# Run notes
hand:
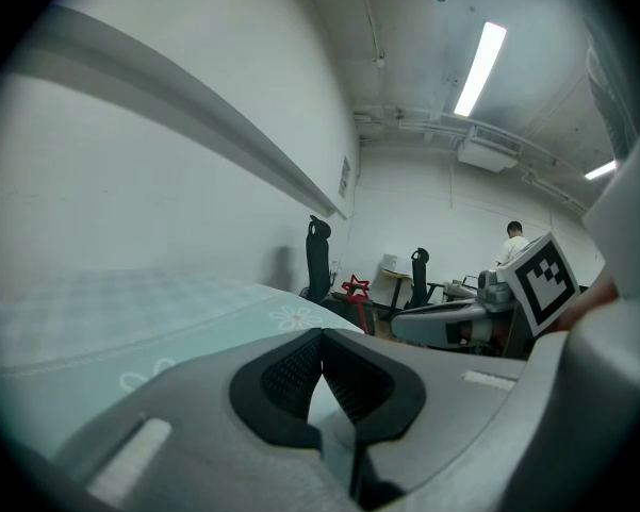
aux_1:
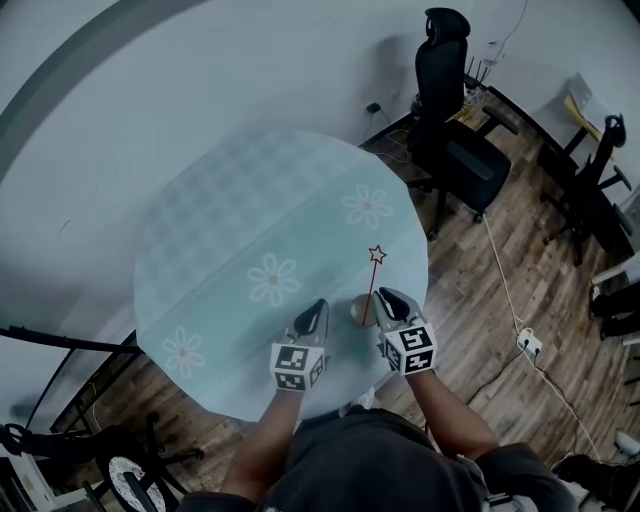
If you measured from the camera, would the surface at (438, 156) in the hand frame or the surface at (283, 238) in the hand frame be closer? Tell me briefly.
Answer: The surface at (283, 238) in the hand frame, I think.
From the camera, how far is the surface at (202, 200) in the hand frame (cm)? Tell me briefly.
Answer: Roughly 64 centimetres from the viewpoint.
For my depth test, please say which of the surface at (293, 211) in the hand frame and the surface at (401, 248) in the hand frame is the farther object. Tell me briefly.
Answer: the surface at (401, 248) in the hand frame
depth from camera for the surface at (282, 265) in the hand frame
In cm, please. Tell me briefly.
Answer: Roughly 147 centimetres.
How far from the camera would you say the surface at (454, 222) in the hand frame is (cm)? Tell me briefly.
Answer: Estimated at 222 centimetres.
